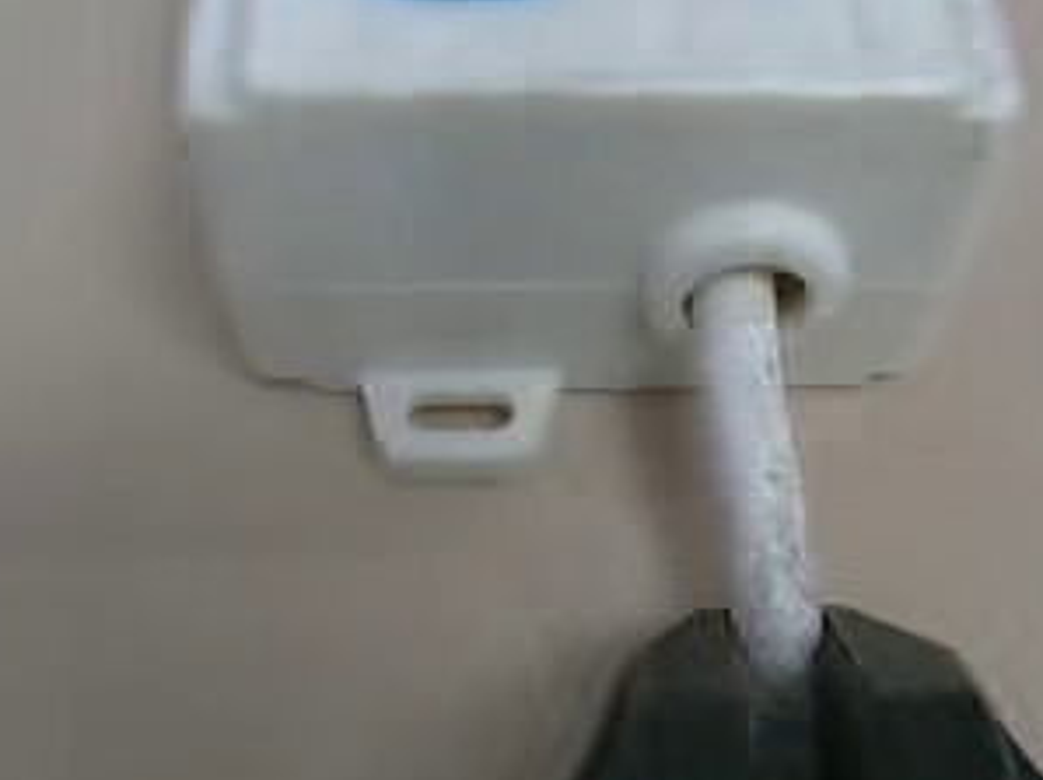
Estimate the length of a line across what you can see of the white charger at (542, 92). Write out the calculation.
True size ≈ 5.7 cm
Opposite edges: (187, 92), (1020, 92)
Apparent size = 1020 - 187 = 833 px
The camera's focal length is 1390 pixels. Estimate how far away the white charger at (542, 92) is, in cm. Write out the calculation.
Depth = focal length × true size / apparent size = 1390 × 5.7 / 833 = 9.5 cm
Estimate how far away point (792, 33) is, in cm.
9.6
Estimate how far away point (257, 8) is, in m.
0.094
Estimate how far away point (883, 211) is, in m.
0.102
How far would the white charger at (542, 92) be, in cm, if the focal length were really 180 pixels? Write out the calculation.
Depth = focal length × true size / apparent size = 180 × 5.7 / 833 = 1.2 cm
